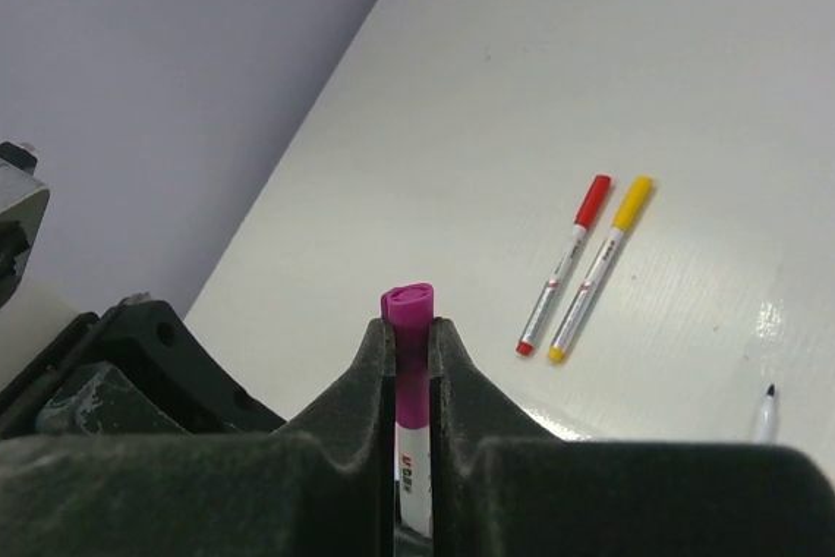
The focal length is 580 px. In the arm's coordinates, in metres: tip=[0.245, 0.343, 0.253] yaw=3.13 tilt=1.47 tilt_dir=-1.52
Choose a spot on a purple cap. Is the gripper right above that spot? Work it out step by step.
Purple cap: at (409, 304)
Spot straight below the gripper: (413, 332)
Error right in the picture ≈ 0.008 m
Error up in the picture ≈ 0.000 m
Picture right, in the arm's axes = (cos(yaw), sin(yaw)) = (cos(3.13), sin(3.13)) = (-1.000, 0.012)
Picture up, in the arm's axes = (-sin(yaw), cos(yaw)) = (-0.012, -1.000)
Move = error right × picture right + error up × picture up = 0.008 × (-1.000, 0.012) + 0.000 × (-0.012, -1.000) = (-0.008, 0.000) m
Goal = tip + move = (0.245, 0.343) + (-0.008, 0.000) = (0.237, 0.343) m
Length of the move = √((-0.008)² + 0.000²) = 0.008 m
Lined up (within 0.02 m)? 0.008 < 0.02, so yes
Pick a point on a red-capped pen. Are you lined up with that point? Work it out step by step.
Red-capped pen: at (564, 264)
Spot straight below the gripper: (413, 332)
Error right in the picture ≈ -0.027 m (measured parallel to the ground, though from here the point appears right of the landing spot)
Error up in the picture ≈ 0.151 m
Picture right, in the arm's axes = (cos(yaw), sin(yaw)) = (cos(3.13), sin(3.13)) = (-1.000, 0.012)
Picture up, in the arm's axes = (-sin(yaw), cos(yaw)) = (-0.012, -1.000)
Move = error right × picture right + error up × picture up = -0.027 × (-1.000, 0.012) + 0.151 × (-0.012, -1.000) = (0.025, -0.151) m
Goal = tip + move = (0.245, 0.343) + (0.025, -0.151) = (0.270, 0.192) m
Length of the move = √(0.025² + (-0.151)²) = 0.153 m
Lined up (within 0.02 m)? 0.153 ≥ 0.02, so no
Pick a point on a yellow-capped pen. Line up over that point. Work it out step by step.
Yellow-capped pen: at (602, 266)
Spot straight below the gripper: (413, 332)
Error right in the picture ≈ -0.002 m
Error up in the picture ≈ 0.142 m
Picture right, in the arm's axes = (cos(yaw), sin(yaw)) = (cos(3.13), sin(3.13)) = (-1.000, 0.012)
Picture up, in the arm's axes = (-sin(yaw), cos(yaw)) = (-0.012, -1.000)
Move = error right × picture right + error up × picture up = -0.002 × (-1.000, 0.012) + 0.142 × (-0.012, -1.000) = (0.000, -0.142) m
Goal = tip + move = (0.245, 0.343) + (0.000, -0.142) = (0.245, 0.201) m
Length of the move = √(0.000² + (-0.142)²) = 0.142 m
Lined up before the move (within 0.02 m)? 0.142 ≥ 0.02, so no
